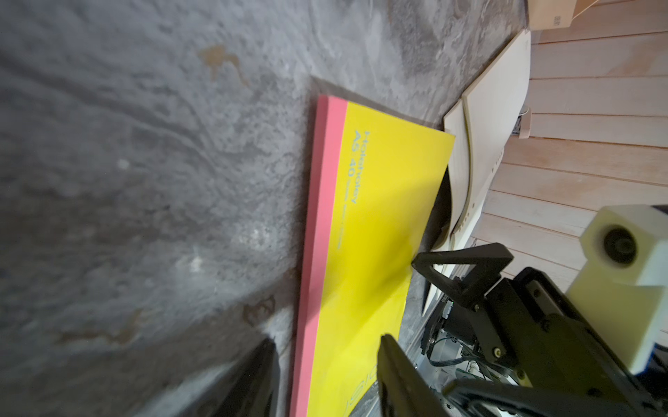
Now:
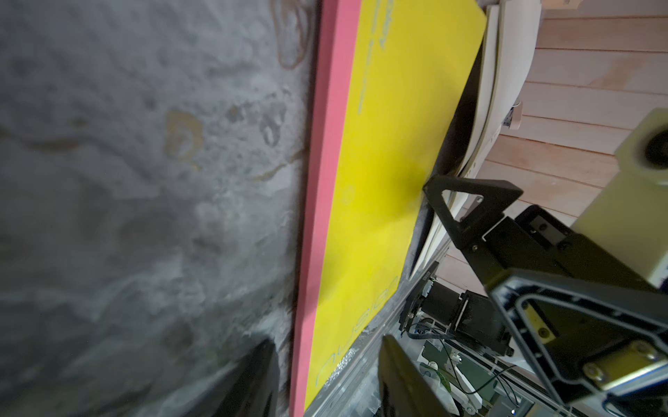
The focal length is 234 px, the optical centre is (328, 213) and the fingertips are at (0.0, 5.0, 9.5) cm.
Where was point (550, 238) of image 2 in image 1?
[543, 307]
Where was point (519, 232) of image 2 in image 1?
[514, 297]
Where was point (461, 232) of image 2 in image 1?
[460, 294]
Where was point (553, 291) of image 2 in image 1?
[495, 399]
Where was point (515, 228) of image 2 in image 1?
[511, 292]
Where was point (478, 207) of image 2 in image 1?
[474, 270]
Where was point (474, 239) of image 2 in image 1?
[475, 299]
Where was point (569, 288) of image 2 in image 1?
[510, 398]
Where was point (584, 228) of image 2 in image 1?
[575, 299]
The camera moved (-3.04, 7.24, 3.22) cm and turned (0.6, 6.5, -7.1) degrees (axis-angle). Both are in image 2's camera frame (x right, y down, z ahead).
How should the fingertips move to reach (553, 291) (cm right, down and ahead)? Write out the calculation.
Match in image 1: (495, 399)
Lens distortion: small, but non-square pixels can throw off triangulation
Depth ≈ 10.2 cm
Right of the camera ≈ 9.9 cm
Down from the camera ≈ 3.2 cm
From the fingertips = (right, down, depth) − fingertips = (9.9, 3.2, 10.2) − (0.0, 5.0, 9.5) = (9.9, -1.8, 0.7) cm
Would the fingertips close on that exact spot? no
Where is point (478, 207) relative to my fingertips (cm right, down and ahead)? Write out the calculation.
Match in image 1: (474, 270)
Lens distortion: small
Without the rotation = (474, 270) rotated by (-0.6, -6.5, 7.1) degrees = (432, 284)
Disparity in y = 284 − 207 = 77 px
Pixels from centre = 284 − 213 = 71 px
Depth = (focal length × move down − pixels from centre × move ahead) / disparity = (234 × 7.24 − 71 × 3.22) / 77 = (1694.16 − 228.62) / 77 = 1465.54 / 77 = 19.0 cm
Right of the camera = (x − centre x) × depth / focal length = (478 − 328) × 19.0 / 234 = 12.2 cm
Down from the camera = (y − centre y) × depth / focal length = (207 − 213) × 19.0 / 234 = -0.5 cm
From the fingertips = (right, down, depth) − fingertips = (12.2, -0.5, 19.0) − (0.0, 5.0, 9.5) = (12.2, -5.5, 9.5) cm
Would the fingertips close on that exact spot? no
